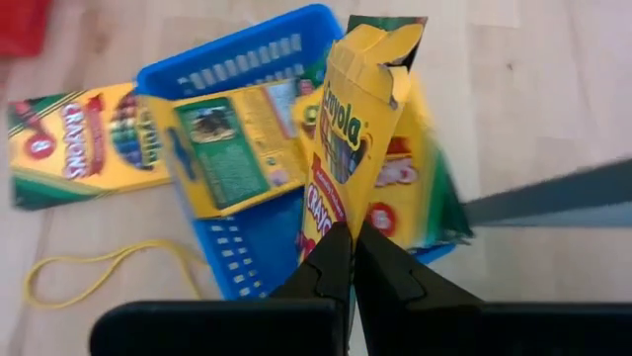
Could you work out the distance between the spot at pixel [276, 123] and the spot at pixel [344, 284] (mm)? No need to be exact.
They're about 140 millimetres apart.

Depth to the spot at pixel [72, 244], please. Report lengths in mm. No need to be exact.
That's 199 millimetres.

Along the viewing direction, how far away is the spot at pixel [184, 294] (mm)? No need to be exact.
About 197 millimetres from the camera.

